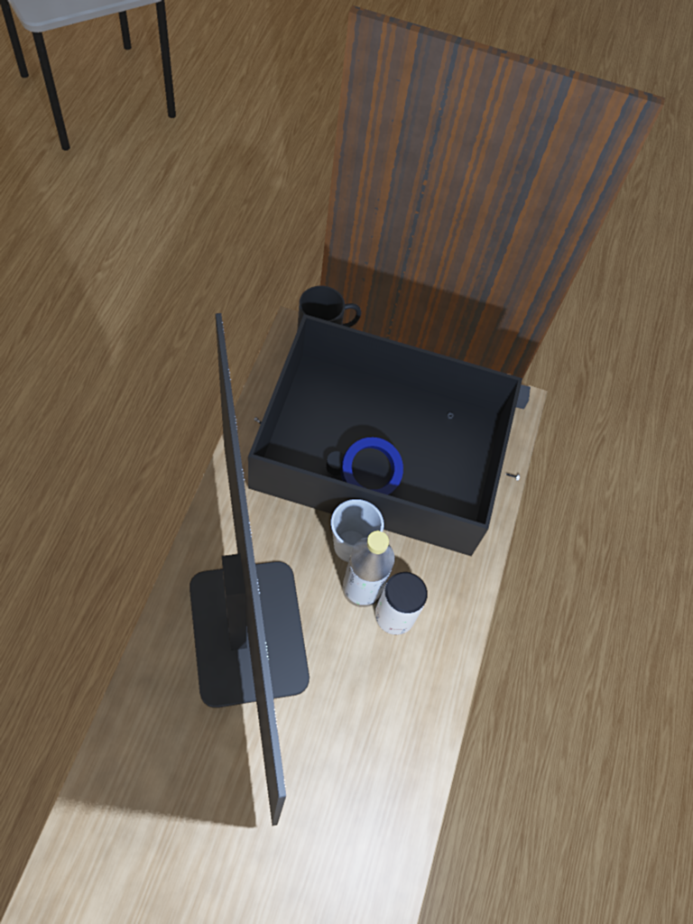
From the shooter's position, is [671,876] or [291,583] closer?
[291,583]

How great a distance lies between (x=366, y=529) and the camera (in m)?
1.42

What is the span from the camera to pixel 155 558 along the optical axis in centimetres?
219.3

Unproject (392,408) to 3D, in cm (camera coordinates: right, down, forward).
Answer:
(8.4, -9.9, 156.4)

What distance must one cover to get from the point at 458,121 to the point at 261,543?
0.87 m

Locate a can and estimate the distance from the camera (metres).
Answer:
(401,603), 1.269 metres

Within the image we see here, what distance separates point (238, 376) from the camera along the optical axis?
2.47 metres

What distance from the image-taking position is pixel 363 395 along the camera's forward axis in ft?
5.15

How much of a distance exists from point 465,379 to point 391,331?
0.71 m

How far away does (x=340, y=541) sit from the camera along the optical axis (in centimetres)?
133.4

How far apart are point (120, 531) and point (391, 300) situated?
91.7cm

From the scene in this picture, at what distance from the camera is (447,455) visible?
153.0 centimetres

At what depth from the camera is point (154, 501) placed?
2265 millimetres

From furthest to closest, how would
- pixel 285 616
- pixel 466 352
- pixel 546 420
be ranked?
pixel 546 420, pixel 466 352, pixel 285 616

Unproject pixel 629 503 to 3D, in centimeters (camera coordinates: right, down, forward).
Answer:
(80.1, 11.6, 240.1)

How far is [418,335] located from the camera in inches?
85.50

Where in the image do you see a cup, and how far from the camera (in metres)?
(354, 525), 1.428 metres

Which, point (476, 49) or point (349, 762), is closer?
point (349, 762)

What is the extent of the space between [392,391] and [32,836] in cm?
126.8
